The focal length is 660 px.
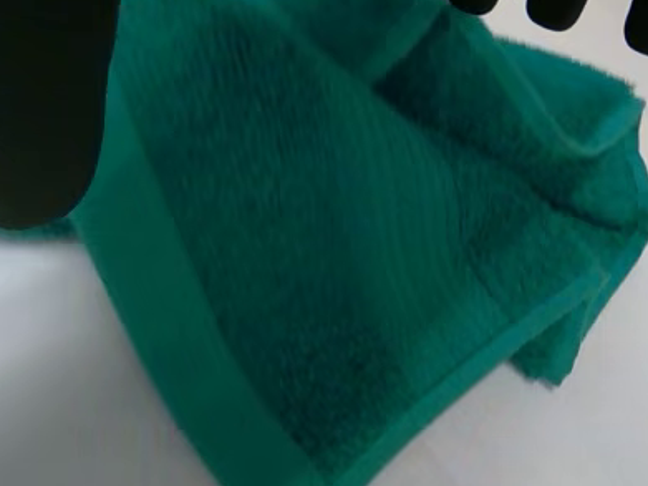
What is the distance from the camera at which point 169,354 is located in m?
0.171

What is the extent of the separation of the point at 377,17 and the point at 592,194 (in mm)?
137

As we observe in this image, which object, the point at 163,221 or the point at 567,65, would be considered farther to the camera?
the point at 567,65

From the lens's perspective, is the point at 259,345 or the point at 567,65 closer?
the point at 259,345

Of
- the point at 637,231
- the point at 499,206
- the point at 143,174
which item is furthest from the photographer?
the point at 637,231

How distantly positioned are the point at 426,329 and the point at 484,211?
4.3cm

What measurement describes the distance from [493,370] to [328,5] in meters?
0.120

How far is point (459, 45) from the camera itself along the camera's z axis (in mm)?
194

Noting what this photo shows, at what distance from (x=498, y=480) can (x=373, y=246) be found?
0.271ft

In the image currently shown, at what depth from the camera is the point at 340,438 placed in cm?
18.0

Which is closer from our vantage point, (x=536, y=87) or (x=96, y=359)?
(x=96, y=359)

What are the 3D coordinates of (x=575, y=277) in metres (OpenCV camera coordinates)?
(0.083, 0.012, 0.212)

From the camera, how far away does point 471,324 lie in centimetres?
20.5

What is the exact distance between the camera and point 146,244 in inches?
6.45

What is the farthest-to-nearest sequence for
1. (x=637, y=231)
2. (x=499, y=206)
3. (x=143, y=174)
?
(x=637, y=231), (x=499, y=206), (x=143, y=174)

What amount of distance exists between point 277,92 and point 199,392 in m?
0.078

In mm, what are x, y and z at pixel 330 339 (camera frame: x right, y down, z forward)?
(2, 27, 187)

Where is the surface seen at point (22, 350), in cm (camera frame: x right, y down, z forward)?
(-7.2, 2.5, 16.5)

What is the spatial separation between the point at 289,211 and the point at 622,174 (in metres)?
0.162

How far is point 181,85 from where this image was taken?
0.501ft

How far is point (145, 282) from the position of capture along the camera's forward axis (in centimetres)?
16.7

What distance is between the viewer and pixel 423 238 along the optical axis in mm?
195

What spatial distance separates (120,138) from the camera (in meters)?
0.154
